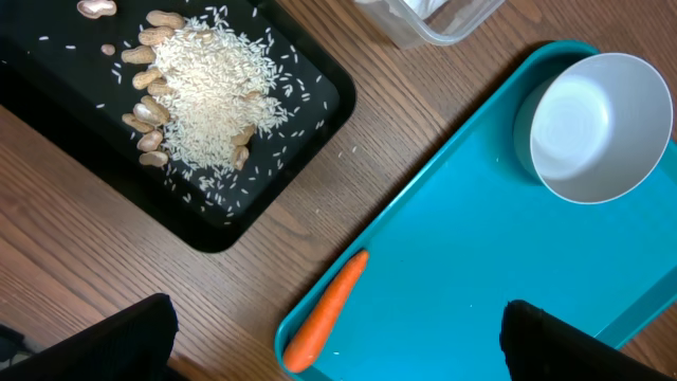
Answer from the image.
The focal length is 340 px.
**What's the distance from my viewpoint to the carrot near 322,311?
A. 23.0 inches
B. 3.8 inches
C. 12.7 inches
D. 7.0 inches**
C.

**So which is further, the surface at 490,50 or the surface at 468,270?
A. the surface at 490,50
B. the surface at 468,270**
B.

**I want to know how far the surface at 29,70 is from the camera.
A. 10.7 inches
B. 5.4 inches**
A.

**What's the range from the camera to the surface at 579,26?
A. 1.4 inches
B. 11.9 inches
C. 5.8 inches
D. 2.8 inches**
B.

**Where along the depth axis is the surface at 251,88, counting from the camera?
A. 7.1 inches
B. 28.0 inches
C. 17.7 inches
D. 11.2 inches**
D.

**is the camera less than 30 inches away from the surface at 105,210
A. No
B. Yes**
B.

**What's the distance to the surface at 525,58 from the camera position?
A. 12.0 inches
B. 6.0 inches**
A.

